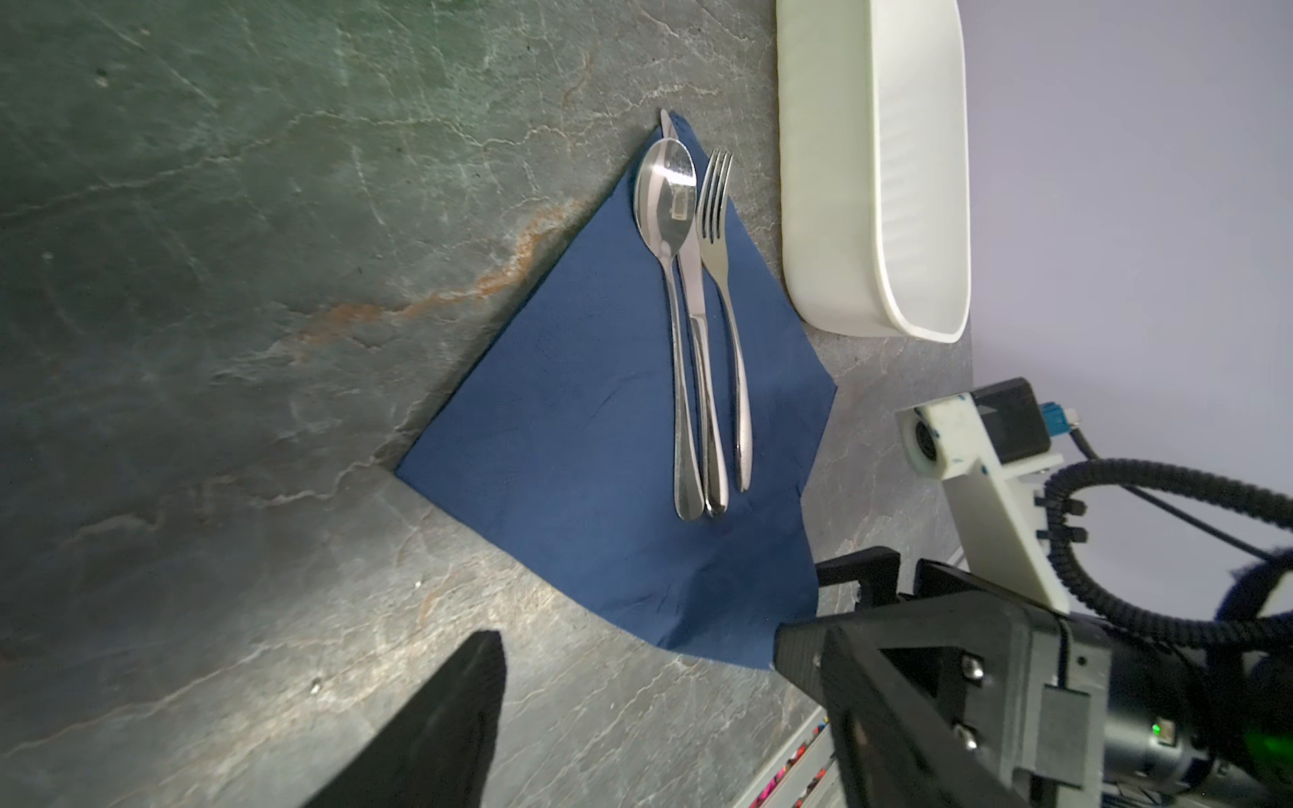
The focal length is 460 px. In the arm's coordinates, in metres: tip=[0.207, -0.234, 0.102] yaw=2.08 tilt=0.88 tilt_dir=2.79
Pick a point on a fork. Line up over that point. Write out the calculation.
Fork: pixel (718, 268)
Going straight down, the gripper lands at: (478, 567)
Error right in the image ~ 0.123 m
Error up in the image ~ 0.124 m
Image right, in the arm's axes = (cos(yaw), sin(yaw)) = (cos(2.08), sin(2.08)) = (-0.487, 0.873)
Image up, in the arm's axes = (-sin(yaw), cos(yaw)) = (-0.873, -0.487)
Move = error right * image right + error up * image up = 0.123 * (-0.487, 0.873) + 0.124 * (-0.873, -0.487) = (-0.168, 0.047) m
Target = tip + move = (0.207, -0.234) + (-0.168, 0.047) = (0.039, -0.187) m
Length of the move = sqrt((-0.168)**2 + 0.047**2) = 0.174 m
Lined up to begin with (within 0.02 m)? 0.174 >= 0.02, so no
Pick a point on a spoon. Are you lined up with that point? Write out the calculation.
Spoon: pixel (668, 209)
Going straight down, the gripper lands at: (478, 567)
Error right in the image ~ 0.083 m
Error up in the image ~ 0.141 m
Image right, in the arm's axes = (cos(yaw), sin(yaw)) = (cos(2.08), sin(2.08)) = (-0.487, 0.873)
Image up, in the arm's axes = (-sin(yaw), cos(yaw)) = (-0.873, -0.487)
Move = error right * image right + error up * image up = 0.083 * (-0.487, 0.873) + 0.141 * (-0.873, -0.487) = (-0.164, 0.004) m
Target = tip + move = (0.207, -0.234) + (-0.164, 0.004) = (0.043, -0.230) m
Length of the move = sqrt((-0.164)**2 + 0.004**2) = 0.164 m
Lined up (within 0.02 m)? 0.164 >= 0.02, so no
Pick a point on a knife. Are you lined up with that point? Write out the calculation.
Knife: pixel (704, 391)
Going straight down, the gripper lands at: (478, 567)
Error right in the image ~ 0.112 m
Error up in the image ~ 0.063 m
Image right, in the arm's axes = (cos(yaw), sin(yaw)) = (cos(2.08), sin(2.08)) = (-0.487, 0.873)
Image up, in the arm's axes = (-sin(yaw), cos(yaw)) = (-0.873, -0.487)
Move = error right * image right + error up * image up = 0.112 * (-0.487, 0.873) + 0.063 * (-0.873, -0.487) = (-0.110, 0.067) m
Target = tip + move = (0.207, -0.234) + (-0.110, 0.067) = (0.097, -0.167) m
Length of the move = sqrt((-0.110)**2 + 0.067**2) = 0.129 m
Lined up (within 0.02 m)? 0.129 >= 0.02, so no
